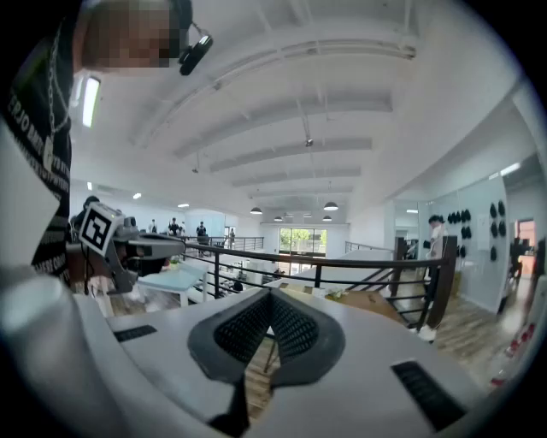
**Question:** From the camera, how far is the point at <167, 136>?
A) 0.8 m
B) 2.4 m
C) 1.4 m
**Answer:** B) 2.4 m

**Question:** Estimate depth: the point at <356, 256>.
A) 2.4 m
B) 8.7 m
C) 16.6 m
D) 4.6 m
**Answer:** A) 2.4 m

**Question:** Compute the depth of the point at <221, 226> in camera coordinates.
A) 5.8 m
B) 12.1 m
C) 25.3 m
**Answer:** A) 5.8 m

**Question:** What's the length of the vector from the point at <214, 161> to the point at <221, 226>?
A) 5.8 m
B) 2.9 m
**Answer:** B) 2.9 m

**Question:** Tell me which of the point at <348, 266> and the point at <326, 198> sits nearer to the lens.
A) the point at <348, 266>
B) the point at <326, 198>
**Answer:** A) the point at <348, 266>

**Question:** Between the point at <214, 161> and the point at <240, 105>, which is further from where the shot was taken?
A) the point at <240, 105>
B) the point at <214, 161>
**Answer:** B) the point at <214, 161>

